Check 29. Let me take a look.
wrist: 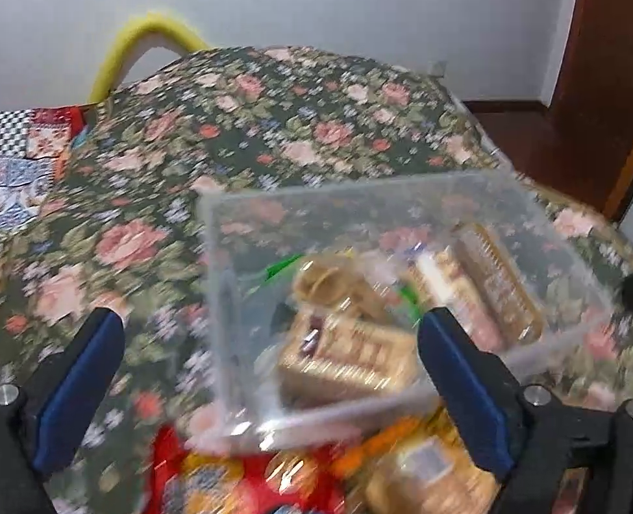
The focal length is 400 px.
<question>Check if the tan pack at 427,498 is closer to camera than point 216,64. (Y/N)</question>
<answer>Y.</answer>
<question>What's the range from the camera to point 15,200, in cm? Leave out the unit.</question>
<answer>67.9</answer>
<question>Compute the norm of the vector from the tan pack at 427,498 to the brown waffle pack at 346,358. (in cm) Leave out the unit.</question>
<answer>8.7</answer>
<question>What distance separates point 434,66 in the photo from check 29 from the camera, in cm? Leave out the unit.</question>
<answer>170.0</answer>
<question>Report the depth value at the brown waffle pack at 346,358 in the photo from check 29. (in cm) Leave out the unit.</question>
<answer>20.7</answer>
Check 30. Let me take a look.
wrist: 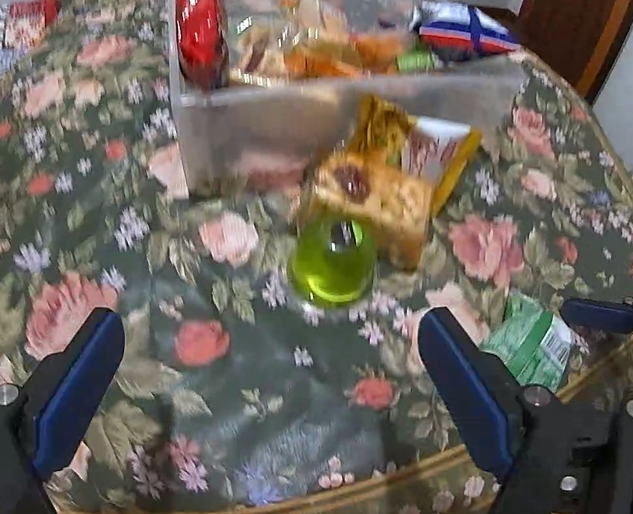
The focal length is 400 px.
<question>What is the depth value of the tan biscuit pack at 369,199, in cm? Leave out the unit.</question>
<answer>22.7</answer>
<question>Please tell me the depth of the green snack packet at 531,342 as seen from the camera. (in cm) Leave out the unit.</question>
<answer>19.0</answer>
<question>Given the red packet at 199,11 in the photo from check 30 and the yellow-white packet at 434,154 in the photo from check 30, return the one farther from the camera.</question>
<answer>yellow-white packet</answer>
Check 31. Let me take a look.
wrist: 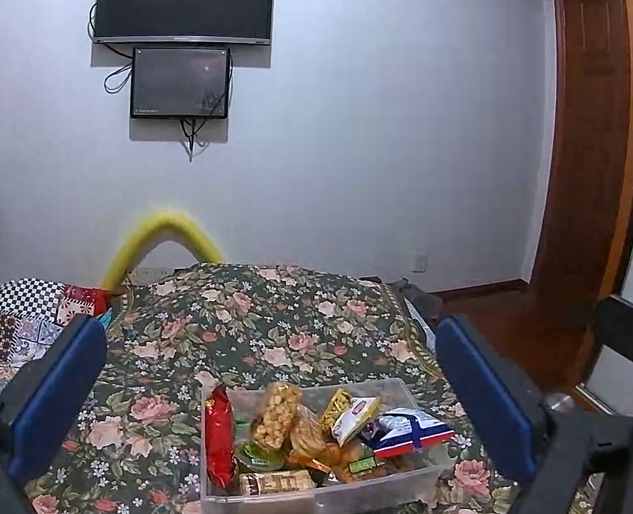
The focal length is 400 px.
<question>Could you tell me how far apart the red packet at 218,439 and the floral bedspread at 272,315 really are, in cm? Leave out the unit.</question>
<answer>51.0</answer>
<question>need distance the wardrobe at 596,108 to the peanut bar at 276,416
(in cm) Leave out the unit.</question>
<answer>223.1</answer>
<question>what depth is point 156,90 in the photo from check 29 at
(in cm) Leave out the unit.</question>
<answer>61.6</answer>
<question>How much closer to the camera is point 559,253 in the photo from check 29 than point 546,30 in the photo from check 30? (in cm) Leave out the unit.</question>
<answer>144.3</answer>
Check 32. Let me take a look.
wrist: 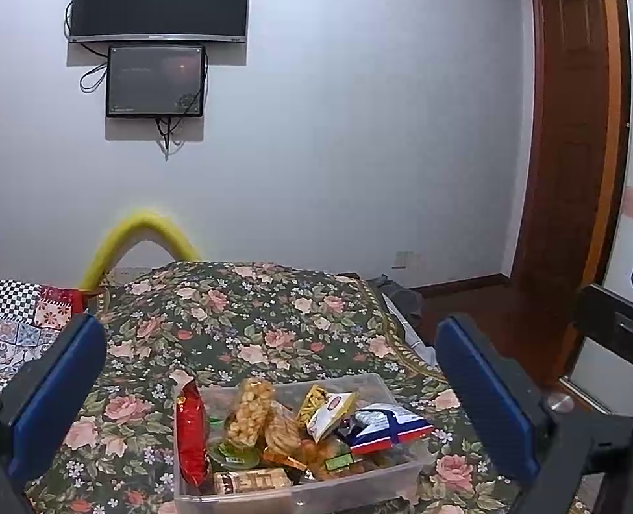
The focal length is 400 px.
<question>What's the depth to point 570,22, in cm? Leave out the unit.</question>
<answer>160.5</answer>
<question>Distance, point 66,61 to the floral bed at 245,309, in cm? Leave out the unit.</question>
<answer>127.9</answer>
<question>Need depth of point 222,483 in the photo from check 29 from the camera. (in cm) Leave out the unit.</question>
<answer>18.0</answer>
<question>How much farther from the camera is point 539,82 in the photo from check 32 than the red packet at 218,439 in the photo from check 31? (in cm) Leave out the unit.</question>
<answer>159.6</answer>
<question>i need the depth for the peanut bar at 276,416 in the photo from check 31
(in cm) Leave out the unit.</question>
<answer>39.3</answer>
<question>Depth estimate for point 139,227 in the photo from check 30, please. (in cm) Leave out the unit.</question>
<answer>22.3</answer>
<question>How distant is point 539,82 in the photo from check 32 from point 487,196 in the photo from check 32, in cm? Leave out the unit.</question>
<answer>76.9</answer>
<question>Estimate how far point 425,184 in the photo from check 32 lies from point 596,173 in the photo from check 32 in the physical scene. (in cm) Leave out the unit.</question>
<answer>96.5</answer>
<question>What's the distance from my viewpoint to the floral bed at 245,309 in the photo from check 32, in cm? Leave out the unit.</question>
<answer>84.2</answer>
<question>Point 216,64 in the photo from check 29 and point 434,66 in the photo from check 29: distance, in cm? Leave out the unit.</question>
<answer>143.5</answer>
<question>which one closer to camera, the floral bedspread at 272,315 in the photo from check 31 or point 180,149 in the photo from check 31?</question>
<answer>floral bedspread at 272,315 in the photo from check 31</answer>
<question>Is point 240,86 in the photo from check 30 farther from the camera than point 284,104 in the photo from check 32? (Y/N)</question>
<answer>N.</answer>
